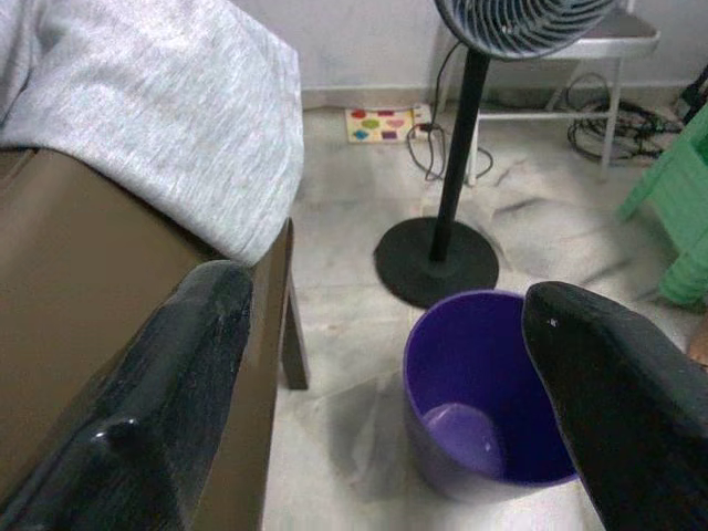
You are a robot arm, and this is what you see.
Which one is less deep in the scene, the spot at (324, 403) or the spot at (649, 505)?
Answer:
spot at (649, 505)
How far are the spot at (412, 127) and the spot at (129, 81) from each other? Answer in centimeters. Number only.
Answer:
131.1
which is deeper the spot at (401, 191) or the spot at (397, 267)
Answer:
spot at (401, 191)
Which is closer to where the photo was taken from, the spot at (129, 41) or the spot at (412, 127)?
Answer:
spot at (129, 41)
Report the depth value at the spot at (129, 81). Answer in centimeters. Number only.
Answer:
20.0
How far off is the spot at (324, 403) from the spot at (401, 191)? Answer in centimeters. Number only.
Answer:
62.9
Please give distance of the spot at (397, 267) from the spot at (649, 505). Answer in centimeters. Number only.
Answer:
98.8
